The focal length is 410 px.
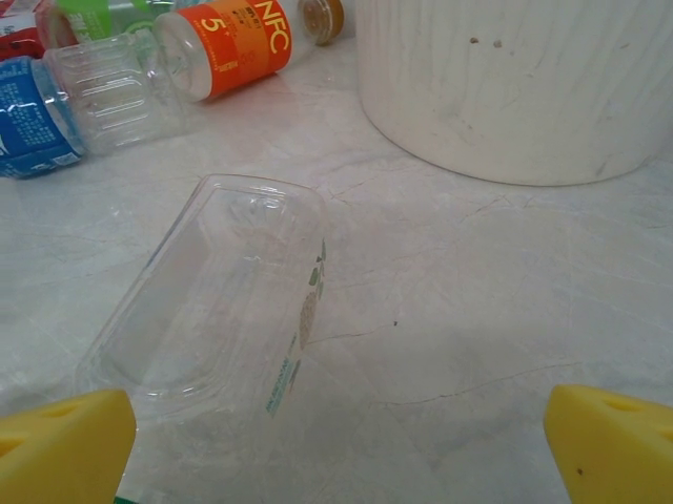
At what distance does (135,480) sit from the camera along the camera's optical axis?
5.84 inches

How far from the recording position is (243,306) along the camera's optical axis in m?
0.196

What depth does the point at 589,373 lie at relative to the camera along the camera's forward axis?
167 millimetres

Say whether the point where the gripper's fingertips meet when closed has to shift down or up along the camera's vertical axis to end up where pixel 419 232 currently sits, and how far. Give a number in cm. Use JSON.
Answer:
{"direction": "up", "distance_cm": 4.6}

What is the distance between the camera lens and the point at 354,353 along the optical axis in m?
0.178

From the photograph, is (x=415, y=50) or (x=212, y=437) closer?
(x=212, y=437)

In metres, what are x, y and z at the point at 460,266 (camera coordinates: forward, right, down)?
(0.206, 0.064, 0.006)

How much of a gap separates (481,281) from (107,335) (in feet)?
0.580

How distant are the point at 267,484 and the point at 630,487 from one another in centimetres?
11.4

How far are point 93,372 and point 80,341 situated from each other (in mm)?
19

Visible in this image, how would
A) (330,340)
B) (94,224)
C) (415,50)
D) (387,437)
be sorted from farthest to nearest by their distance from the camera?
(94,224)
(415,50)
(330,340)
(387,437)

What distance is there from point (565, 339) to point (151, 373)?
0.178 meters

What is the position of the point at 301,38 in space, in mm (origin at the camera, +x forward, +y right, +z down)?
(340, -25, -178)

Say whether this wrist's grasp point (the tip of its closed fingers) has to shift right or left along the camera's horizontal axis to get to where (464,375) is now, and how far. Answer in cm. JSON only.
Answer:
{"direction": "right", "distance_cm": 5.3}

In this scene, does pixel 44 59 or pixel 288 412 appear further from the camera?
pixel 44 59

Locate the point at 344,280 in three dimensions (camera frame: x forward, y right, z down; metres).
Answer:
(0.203, 0.006, 0.013)

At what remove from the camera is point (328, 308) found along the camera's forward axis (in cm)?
19.3

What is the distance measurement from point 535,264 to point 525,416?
7.9cm

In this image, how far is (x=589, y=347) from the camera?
0.574ft

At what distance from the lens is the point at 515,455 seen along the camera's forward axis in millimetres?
149

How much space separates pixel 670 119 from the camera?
22.1cm

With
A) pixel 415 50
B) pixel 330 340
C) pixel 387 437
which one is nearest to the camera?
pixel 387 437

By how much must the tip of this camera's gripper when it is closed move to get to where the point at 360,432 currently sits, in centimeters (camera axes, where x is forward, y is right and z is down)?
(6.3, 0.9, 3.3)

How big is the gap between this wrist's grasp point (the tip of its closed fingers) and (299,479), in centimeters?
7.2

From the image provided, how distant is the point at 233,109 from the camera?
0.311m

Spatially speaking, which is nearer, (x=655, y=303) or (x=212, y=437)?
(x=212, y=437)

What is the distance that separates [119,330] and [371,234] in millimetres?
132
